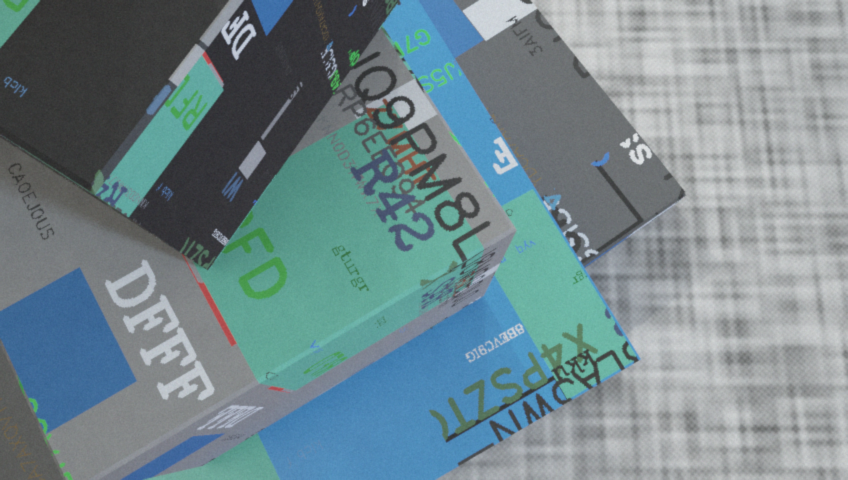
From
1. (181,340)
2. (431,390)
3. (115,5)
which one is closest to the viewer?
(115,5)

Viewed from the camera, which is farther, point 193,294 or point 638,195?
point 638,195

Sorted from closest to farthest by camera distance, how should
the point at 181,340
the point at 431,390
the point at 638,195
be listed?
the point at 181,340, the point at 431,390, the point at 638,195

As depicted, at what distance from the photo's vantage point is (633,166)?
25.0 cm

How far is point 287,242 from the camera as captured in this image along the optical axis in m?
0.136

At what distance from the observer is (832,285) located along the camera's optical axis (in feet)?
0.833

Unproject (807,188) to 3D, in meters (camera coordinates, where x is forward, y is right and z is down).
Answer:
(0.262, 0.139, -0.019)

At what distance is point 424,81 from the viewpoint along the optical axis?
230mm

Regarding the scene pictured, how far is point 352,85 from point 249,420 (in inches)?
3.22

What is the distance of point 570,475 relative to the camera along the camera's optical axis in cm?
23.9

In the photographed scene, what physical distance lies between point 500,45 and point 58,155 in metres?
0.196

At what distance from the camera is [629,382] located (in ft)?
0.808

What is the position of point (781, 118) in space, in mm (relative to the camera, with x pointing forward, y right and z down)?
(269, 133, -45)

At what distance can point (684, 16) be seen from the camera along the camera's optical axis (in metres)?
0.279

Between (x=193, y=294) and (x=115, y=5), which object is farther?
(x=193, y=294)

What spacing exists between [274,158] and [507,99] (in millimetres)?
139

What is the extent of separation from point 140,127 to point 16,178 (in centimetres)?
6.6

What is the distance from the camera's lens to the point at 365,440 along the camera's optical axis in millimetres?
204

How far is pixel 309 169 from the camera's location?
0.140 meters

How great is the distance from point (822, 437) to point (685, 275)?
0.069m

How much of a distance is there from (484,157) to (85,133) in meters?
0.148

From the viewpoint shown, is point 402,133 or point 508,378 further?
point 508,378

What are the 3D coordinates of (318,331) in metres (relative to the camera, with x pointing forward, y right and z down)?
(0.132, -0.019, 0.017)
